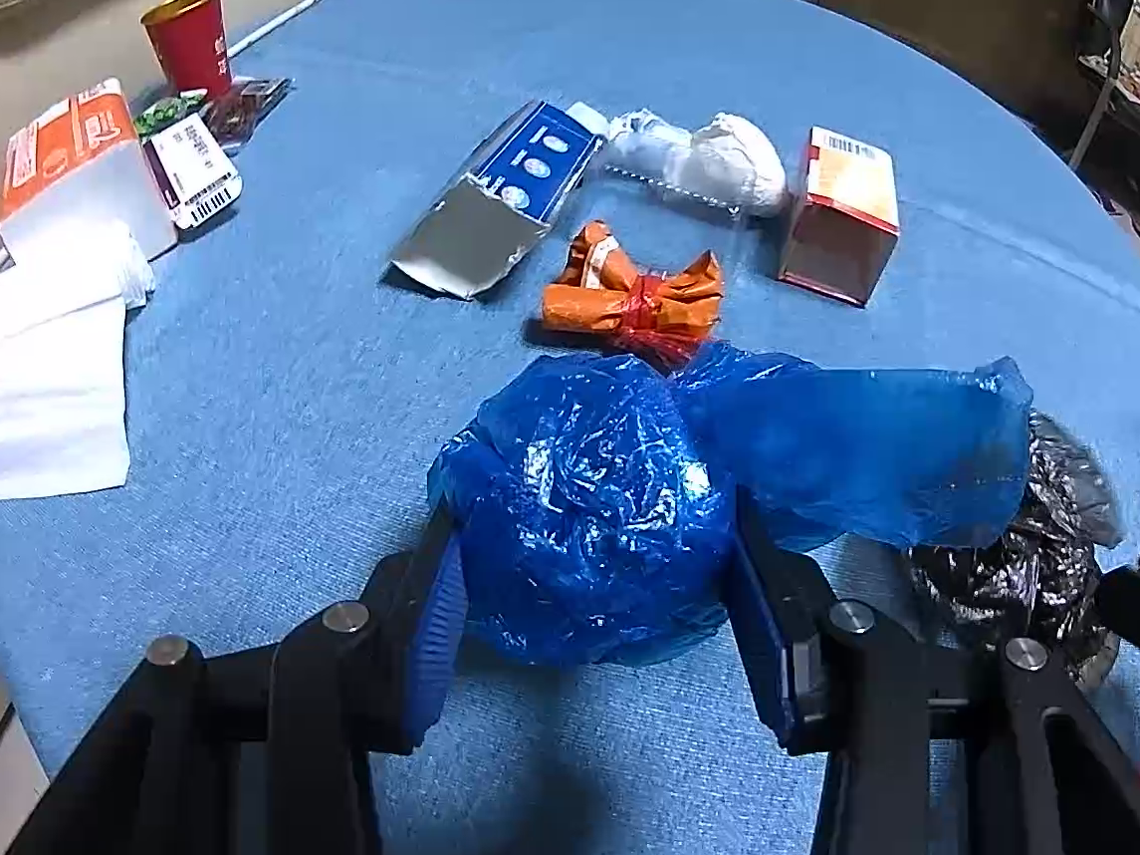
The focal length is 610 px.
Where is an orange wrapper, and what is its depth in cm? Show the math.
Position in the image: (654, 315)
Edge pixels: (565, 268), (718, 317)
Apparent span = sqrt((718 - 565)^2 + (317 - 268)^2) = 161 px
Actual span ≈ 6.4 cm
Distance = focal length * actual span / apparent span = 610 * 6.4 / 161 = 24.2 cm
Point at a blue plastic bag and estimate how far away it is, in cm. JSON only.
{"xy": [593, 517], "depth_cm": 9.4}
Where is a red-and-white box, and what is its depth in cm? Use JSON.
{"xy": [842, 230], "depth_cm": 24.5}
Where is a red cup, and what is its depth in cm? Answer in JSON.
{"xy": [184, 27], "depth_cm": 32.1}
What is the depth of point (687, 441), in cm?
10.2
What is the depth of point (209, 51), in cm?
34.8
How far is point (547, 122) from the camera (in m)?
0.257
